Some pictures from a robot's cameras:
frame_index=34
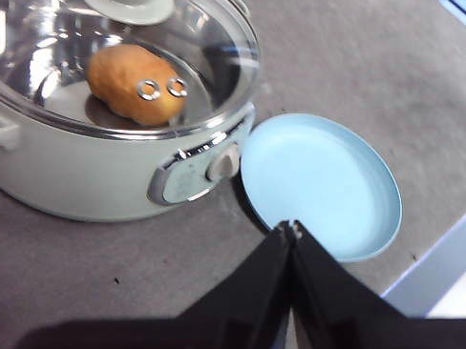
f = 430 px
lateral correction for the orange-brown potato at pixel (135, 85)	left
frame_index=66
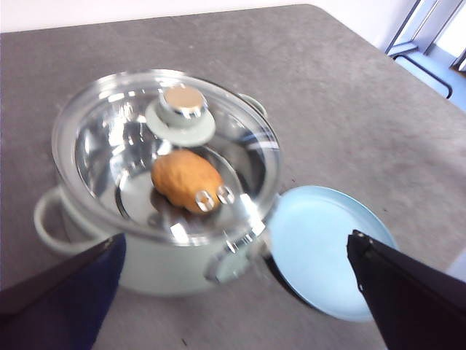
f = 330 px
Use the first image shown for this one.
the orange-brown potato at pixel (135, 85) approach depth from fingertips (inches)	10.0
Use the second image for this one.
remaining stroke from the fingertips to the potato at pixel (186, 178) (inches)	9.3
